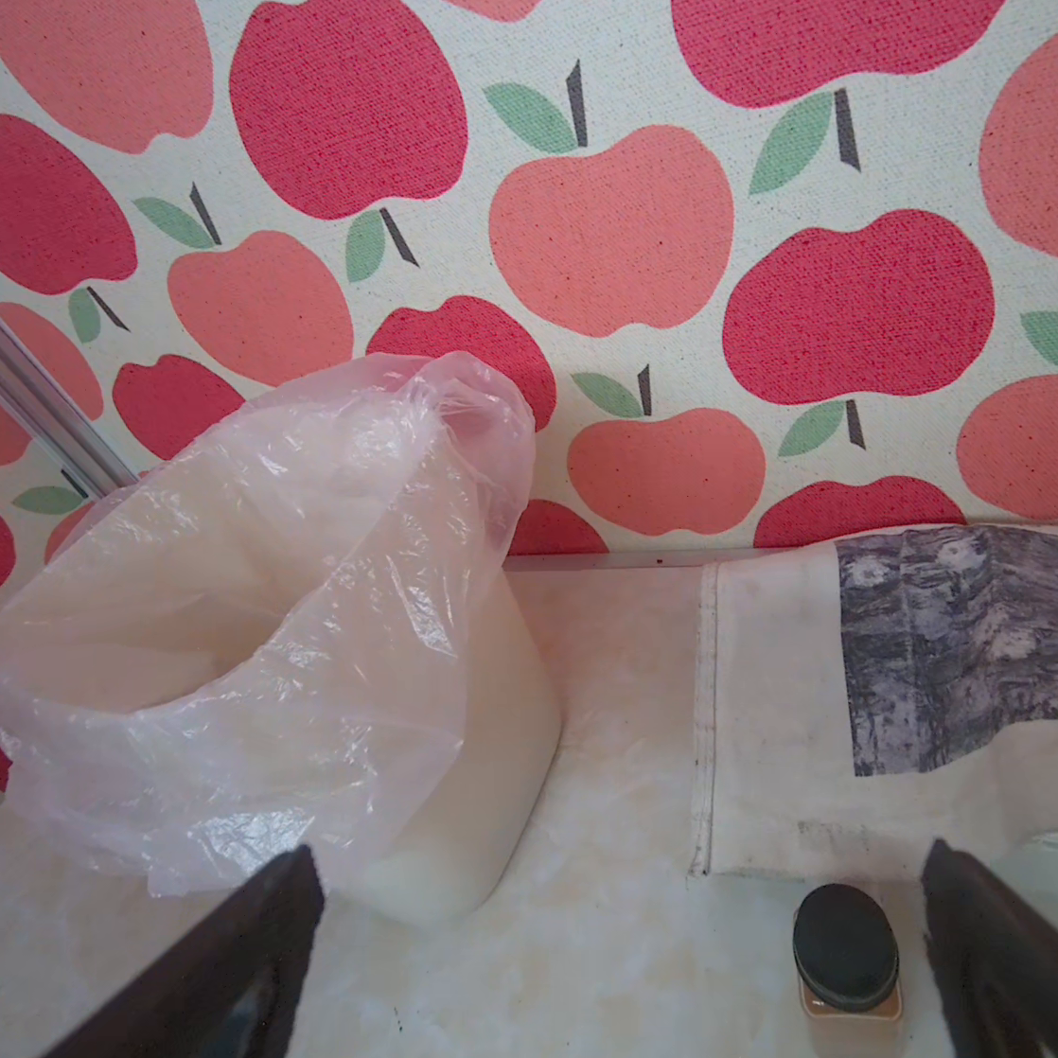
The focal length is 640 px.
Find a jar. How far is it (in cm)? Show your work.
Pixel: (848, 957)
Opposite edges: (799, 980), (898, 970)
Size in pixels = sqrt((898 - 799)^2 + (980 - 970)^2) = 100 px
Actual size: about 4.1 cm
Depth = focal length * actual size / size in pixels = 640 * 4.1 / 100 = 26.2 cm
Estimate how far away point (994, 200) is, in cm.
41.3
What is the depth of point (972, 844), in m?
0.327
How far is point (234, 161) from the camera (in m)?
0.507
